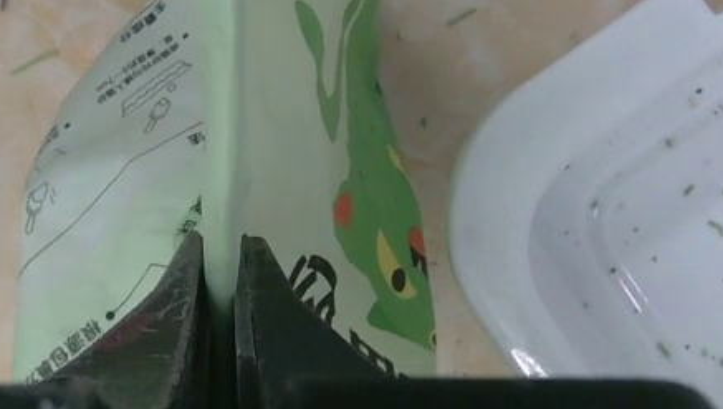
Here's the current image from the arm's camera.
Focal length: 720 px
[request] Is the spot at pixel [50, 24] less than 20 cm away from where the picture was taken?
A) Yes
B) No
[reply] B) No
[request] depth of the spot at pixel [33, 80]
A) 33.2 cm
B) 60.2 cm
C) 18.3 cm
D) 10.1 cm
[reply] A) 33.2 cm
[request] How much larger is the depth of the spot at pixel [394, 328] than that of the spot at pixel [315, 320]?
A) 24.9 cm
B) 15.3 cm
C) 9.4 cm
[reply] C) 9.4 cm
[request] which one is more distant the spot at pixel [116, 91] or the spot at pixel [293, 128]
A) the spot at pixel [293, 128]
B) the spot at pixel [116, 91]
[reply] B) the spot at pixel [116, 91]
